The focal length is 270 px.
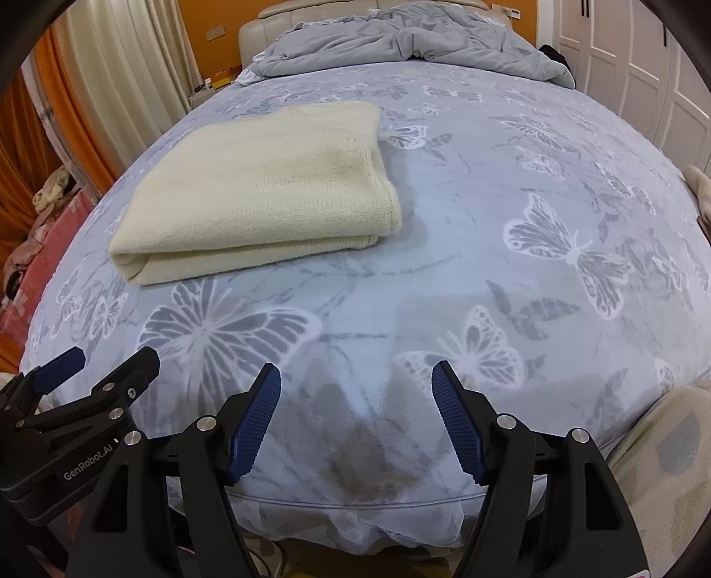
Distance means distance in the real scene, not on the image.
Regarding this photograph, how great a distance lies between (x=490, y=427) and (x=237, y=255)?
0.189m

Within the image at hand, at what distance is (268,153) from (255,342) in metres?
0.145

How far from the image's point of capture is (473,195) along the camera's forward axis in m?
0.222

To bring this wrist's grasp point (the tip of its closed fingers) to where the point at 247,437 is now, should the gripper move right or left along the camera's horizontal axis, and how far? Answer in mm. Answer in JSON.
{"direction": "left", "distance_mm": 37}

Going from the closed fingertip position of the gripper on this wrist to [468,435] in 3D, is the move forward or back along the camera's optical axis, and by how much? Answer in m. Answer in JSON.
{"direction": "back", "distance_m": 0.055}

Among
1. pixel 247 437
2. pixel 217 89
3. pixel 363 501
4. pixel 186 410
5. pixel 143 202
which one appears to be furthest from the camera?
pixel 217 89

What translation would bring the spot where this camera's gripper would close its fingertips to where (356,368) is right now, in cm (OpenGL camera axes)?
(-0.2, -0.2, -2.0)

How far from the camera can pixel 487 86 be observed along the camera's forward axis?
1.638ft

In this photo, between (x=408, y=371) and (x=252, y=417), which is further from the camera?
(x=408, y=371)

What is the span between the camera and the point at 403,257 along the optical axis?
19.0 centimetres

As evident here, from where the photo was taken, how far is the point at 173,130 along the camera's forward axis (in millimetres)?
592

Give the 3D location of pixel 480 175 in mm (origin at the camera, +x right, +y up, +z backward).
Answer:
(125, 125, -240)

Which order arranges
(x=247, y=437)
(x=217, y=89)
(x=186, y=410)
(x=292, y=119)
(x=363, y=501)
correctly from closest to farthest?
(x=247, y=437)
(x=363, y=501)
(x=186, y=410)
(x=292, y=119)
(x=217, y=89)

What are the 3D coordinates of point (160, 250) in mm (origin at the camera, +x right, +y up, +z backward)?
(-151, 36, -169)

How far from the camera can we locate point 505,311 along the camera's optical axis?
0.512 feet

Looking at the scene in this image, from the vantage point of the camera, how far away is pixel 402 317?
0.164 metres

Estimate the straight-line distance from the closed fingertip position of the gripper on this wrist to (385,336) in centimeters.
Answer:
3.6

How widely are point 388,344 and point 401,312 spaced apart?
0.022m

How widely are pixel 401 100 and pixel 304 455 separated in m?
0.534

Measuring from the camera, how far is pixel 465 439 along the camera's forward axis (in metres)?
0.075

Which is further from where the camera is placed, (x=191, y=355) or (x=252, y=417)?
(x=191, y=355)

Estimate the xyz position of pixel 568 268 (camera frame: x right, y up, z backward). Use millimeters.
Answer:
(163, 23, -166)

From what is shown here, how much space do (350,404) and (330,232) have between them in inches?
4.19

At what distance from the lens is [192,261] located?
0.626ft

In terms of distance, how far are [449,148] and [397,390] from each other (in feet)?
0.913

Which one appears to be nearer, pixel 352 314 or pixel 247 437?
pixel 247 437

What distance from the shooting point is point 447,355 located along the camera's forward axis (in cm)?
14.7
